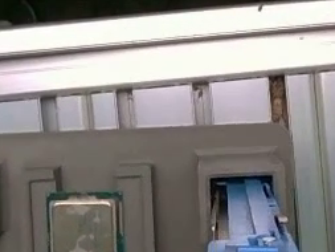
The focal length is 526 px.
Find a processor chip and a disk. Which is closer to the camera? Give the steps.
Processor chip: pixel (82, 228), depth ≈ 25.5 cm
Disk: pixel (252, 222), depth ≈ 17.8 cm
Comparison: 17.8 < 25.5
Answer: disk
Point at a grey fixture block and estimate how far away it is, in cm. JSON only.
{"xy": [160, 149], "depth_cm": 26.8}
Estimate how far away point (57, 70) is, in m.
0.274
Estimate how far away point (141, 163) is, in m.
0.265
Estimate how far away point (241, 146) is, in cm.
26.6
